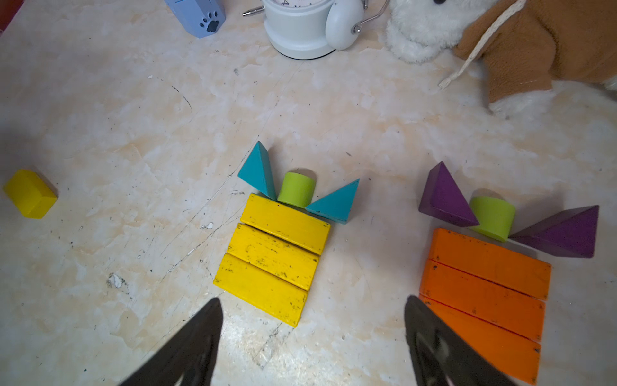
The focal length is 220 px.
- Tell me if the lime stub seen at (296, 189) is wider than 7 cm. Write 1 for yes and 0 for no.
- 0
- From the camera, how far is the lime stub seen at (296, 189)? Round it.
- The camera is 9 in from the lime stub seen at (296, 189).
